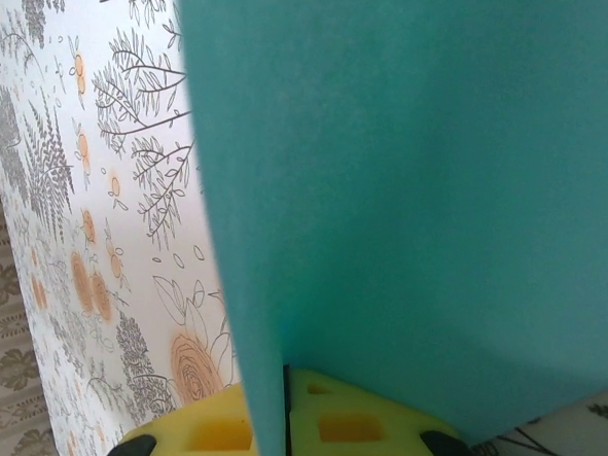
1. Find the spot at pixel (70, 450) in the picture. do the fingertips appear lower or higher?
higher
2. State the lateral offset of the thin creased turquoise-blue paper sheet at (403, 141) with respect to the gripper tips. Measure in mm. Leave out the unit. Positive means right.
18
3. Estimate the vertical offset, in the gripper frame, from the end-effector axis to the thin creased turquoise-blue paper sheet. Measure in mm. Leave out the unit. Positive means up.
58
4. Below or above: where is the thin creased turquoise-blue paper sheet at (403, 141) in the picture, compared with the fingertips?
above
